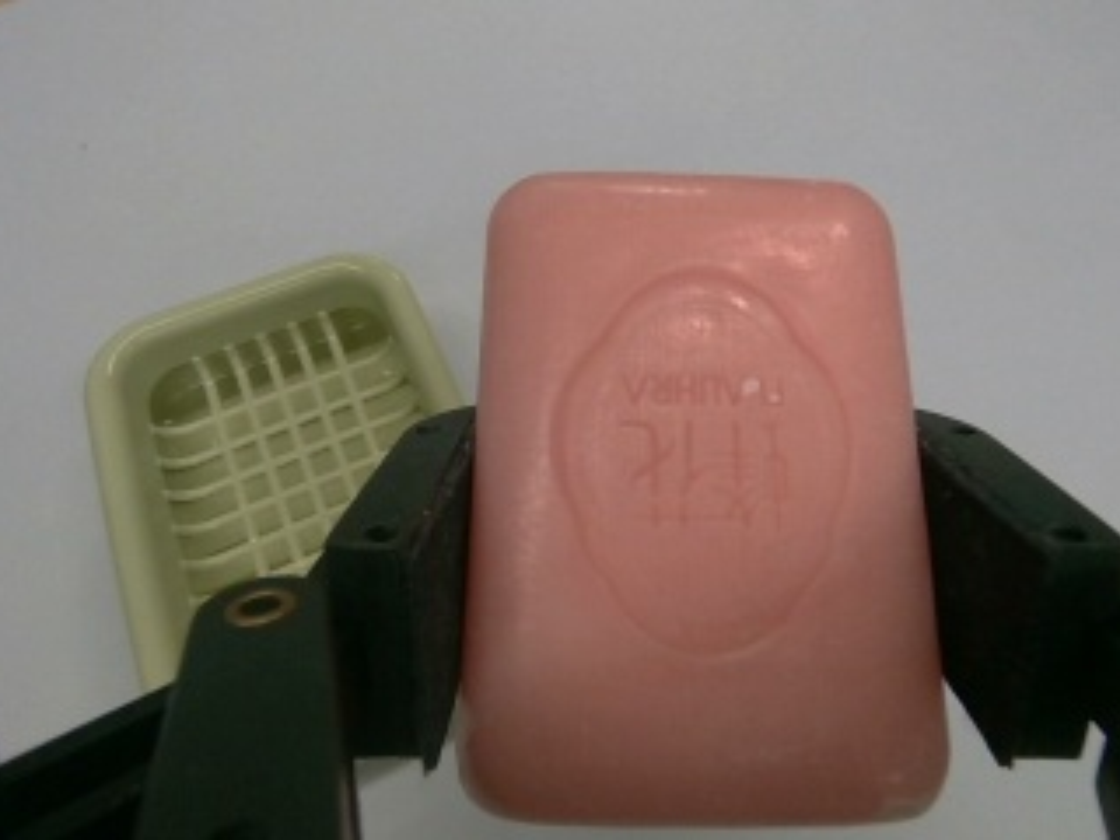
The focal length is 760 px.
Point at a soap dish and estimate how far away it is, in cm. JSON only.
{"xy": [257, 390], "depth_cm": 20.8}
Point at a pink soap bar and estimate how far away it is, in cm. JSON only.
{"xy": [701, 670], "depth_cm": 7.3}
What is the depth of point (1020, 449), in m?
0.225
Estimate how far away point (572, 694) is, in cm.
7.3
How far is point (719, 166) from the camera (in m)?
0.270
